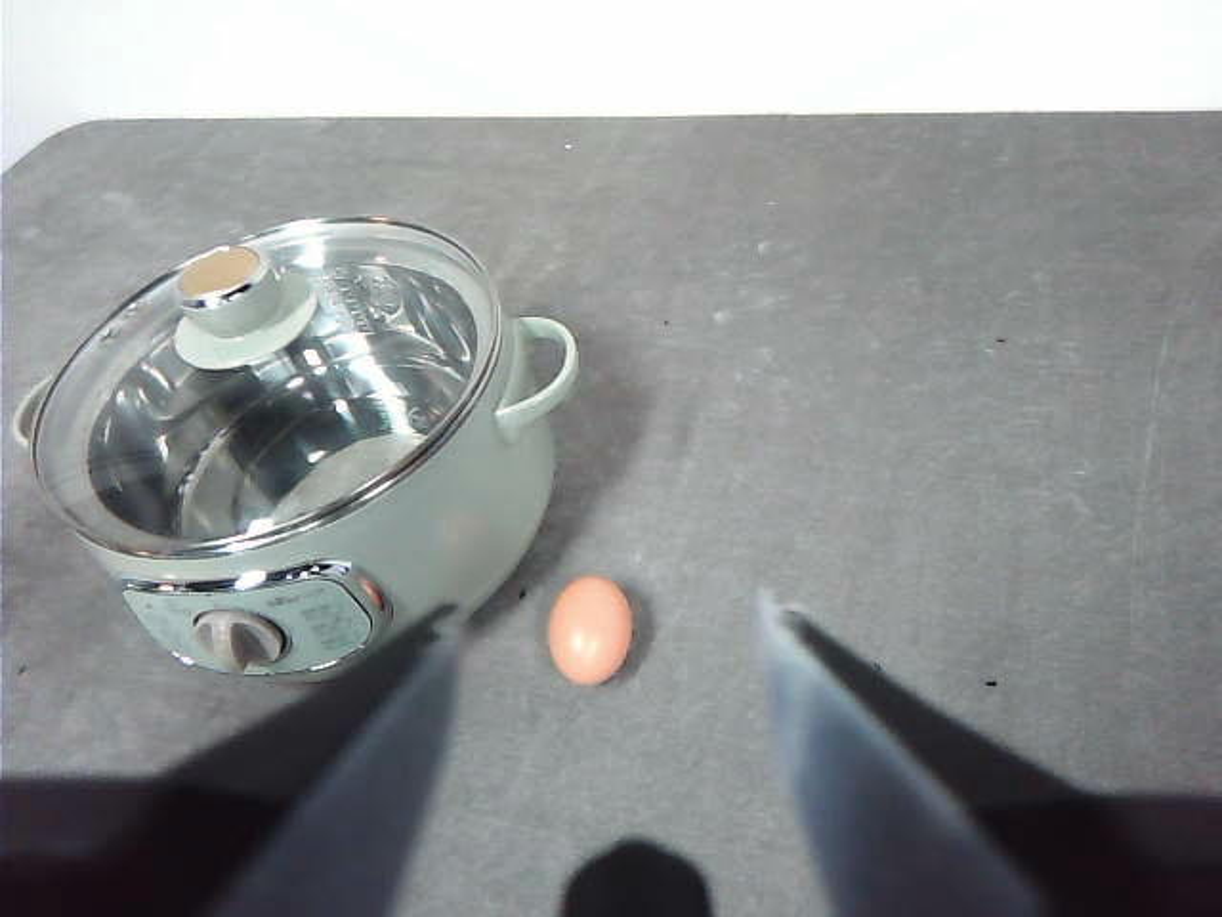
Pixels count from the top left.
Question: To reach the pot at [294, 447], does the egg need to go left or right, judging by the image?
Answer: left

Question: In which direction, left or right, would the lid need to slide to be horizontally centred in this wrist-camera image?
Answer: right

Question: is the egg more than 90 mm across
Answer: nope

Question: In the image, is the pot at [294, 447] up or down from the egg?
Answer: up

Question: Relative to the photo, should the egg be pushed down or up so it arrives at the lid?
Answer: up

